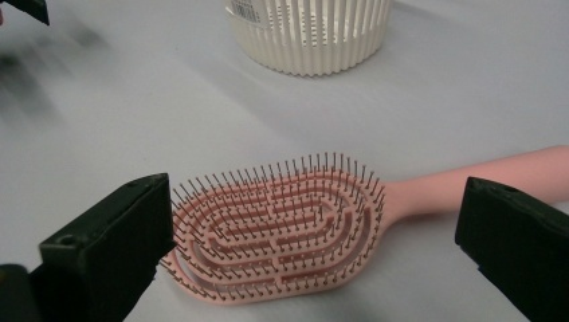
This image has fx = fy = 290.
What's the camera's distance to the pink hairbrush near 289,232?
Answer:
16.0 centimetres
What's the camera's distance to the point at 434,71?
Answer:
23.0 centimetres
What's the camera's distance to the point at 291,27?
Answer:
20.7 centimetres
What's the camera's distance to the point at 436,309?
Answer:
13.9 centimetres
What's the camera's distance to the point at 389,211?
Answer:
15.1 centimetres
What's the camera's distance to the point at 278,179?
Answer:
19.0 centimetres
